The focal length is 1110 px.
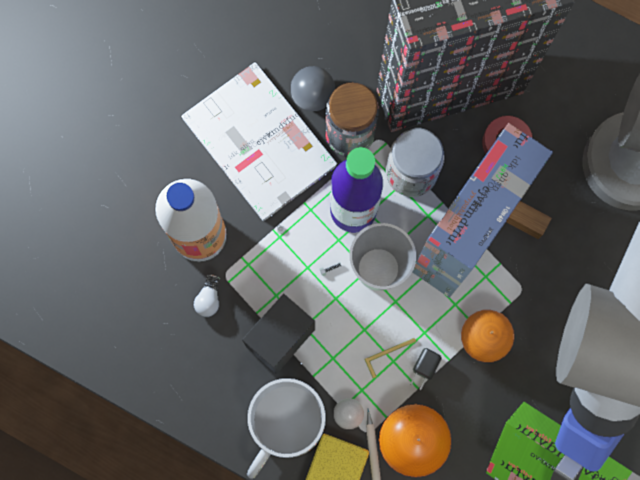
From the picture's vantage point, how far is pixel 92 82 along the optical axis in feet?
4.753

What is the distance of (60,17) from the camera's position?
1466 millimetres

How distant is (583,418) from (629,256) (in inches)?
6.94

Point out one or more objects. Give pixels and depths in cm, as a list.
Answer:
- ball (348, 413): 132.9 cm
- charger (426, 364): 135.6 cm

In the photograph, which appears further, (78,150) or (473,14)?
(78,150)

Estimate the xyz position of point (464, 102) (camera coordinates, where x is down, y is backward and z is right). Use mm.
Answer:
(-173, -1405, 182)

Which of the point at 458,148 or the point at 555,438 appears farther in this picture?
the point at 458,148

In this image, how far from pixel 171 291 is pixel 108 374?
128 millimetres

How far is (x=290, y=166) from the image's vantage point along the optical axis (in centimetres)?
141.5

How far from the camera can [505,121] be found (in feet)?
4.663

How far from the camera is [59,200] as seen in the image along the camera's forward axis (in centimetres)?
141.7

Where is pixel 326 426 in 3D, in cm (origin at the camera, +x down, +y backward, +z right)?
(22.8, -136.3, 0.8)

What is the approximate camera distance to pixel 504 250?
140.8 cm

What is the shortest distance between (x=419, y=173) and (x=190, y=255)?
0.297 meters

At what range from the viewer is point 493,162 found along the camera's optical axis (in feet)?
3.985

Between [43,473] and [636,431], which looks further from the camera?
[43,473]

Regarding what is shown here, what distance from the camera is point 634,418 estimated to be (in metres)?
1.052

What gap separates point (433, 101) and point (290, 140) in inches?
7.54
